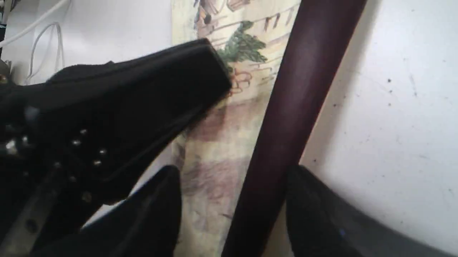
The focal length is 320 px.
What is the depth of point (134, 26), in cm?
30.0
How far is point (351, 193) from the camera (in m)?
0.113
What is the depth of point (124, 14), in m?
0.325
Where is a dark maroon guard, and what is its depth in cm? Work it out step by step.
Pixel: (328, 17)
Endpoints: (265, 116), (309, 134)
Apparent size = sqrt((309 - 265)**2 + (134 - 116)**2) = 48 px
Physical size ~ 1.9 cm
Depth = focal length * physical size / apparent size = 320 * 1.9 / 48 = 12.7 cm
